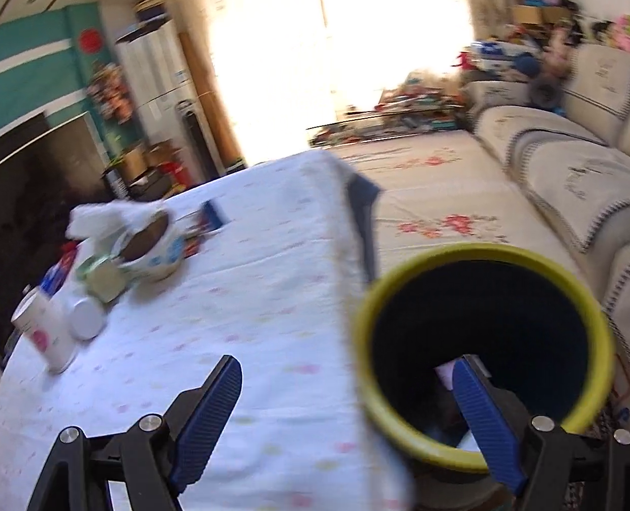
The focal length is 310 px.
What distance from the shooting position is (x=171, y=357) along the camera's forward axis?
0.236 meters

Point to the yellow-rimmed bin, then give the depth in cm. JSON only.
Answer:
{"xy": [481, 347], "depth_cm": 33.5}

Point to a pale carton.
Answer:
(446, 373)

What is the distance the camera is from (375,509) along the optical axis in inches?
4.56

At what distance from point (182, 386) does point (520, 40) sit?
2830 mm

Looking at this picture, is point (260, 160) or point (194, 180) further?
point (260, 160)

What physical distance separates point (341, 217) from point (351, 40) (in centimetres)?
258.0

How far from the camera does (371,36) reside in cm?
215.8

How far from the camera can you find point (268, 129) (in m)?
2.800

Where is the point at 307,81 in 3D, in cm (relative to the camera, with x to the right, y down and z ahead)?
(-10.0, -157.1, 251.5)

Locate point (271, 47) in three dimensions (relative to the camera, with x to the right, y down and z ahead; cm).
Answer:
(-43.8, -186.5, 233.7)

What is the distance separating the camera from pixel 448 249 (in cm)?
31.1

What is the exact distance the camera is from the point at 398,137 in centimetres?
225.4

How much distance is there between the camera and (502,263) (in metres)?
0.287

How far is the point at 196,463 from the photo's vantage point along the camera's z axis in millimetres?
67

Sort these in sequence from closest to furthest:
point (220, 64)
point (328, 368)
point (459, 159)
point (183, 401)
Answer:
point (183, 401) → point (328, 368) → point (459, 159) → point (220, 64)

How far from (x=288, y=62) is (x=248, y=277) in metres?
2.762

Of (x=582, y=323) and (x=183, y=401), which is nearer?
(x=183, y=401)

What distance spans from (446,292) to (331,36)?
2720 mm
